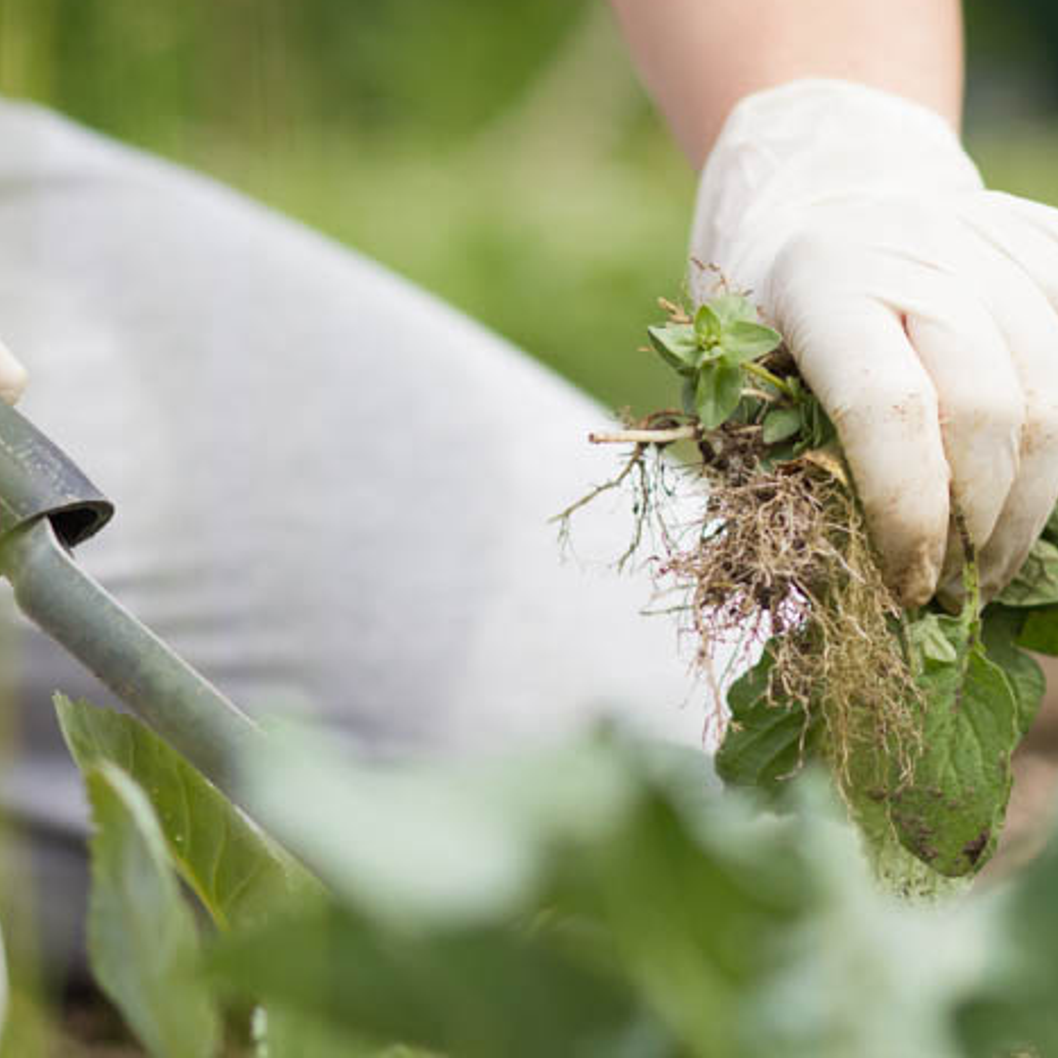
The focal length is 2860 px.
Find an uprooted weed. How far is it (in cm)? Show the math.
Pixel: (771, 576)
Endpoints: (644, 422), (916, 744)
Size in the image = √((916 - 644)² + (744 - 422)²) = 422 px
Physical size ≈ 9.2 cm
Depth = focal length × physical size / size in the image = 2860 × 9.2 / 422 = 62.4 cm
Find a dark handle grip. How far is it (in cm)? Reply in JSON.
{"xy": [1, 440], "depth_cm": 63.0}
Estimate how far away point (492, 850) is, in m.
0.39
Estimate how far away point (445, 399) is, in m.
0.94
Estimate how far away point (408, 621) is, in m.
0.91
